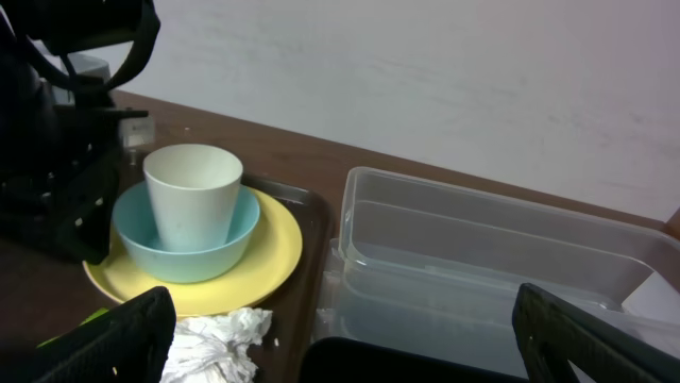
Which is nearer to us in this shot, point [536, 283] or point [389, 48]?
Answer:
Point [536, 283], by the look of it.
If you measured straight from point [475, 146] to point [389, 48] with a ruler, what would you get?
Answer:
Looks like 0.219 m.
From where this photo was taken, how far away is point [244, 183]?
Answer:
Roughly 0.428 m.
